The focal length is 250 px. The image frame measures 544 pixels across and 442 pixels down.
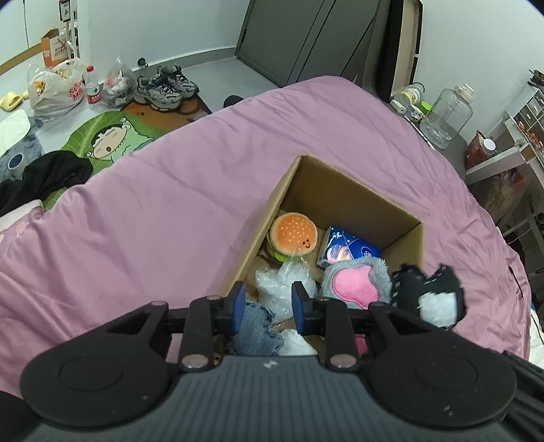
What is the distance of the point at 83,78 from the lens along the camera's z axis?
2.468ft

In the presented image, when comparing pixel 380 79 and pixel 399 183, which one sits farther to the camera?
pixel 380 79

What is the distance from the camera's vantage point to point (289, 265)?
0.757ft

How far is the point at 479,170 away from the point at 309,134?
1.979ft

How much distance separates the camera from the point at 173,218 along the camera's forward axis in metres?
0.259

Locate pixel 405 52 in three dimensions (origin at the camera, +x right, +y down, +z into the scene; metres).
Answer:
(0.493, -0.628, 0.654)

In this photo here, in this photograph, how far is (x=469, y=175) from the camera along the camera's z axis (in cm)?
61.7

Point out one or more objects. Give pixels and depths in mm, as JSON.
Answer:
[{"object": "shoes", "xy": [165, 86], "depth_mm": 880}, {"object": "pink bed", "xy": [169, 190], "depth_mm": 272}, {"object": "cardboard box", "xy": [343, 201], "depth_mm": 259}]

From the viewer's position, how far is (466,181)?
0.649 meters

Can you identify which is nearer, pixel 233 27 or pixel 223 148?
pixel 223 148

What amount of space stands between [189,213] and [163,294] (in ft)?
0.304

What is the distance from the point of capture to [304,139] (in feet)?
1.225

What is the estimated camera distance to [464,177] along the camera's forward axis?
600 mm

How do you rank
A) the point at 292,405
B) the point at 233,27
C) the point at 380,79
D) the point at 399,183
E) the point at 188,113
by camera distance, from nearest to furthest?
the point at 292,405 < the point at 399,183 < the point at 380,79 < the point at 188,113 < the point at 233,27

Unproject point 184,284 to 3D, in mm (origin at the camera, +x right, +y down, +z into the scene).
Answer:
(-82, 56, 231)

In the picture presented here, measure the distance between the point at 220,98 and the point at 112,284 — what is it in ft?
3.646

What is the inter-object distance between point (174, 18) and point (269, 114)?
1.037 meters

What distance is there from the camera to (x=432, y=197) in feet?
1.362
